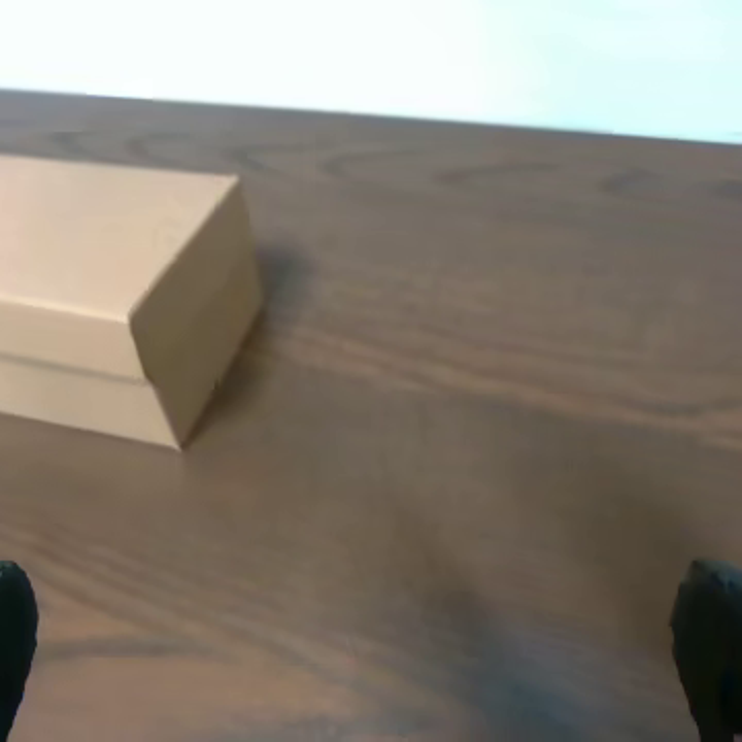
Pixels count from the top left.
L/R of the box near (58, 279) w.r.t. gripper = left
